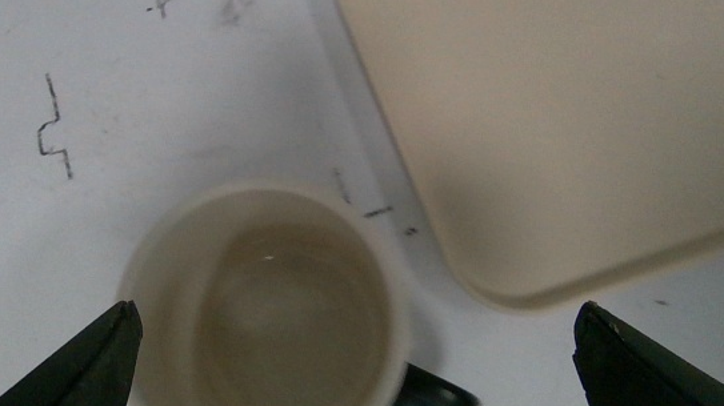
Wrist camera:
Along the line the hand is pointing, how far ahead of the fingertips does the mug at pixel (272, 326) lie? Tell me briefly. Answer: Approx. 10.7 cm.
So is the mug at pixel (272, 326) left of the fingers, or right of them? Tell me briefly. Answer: left
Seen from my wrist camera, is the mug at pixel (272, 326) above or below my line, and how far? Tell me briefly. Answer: I'd say 10.9 cm down.
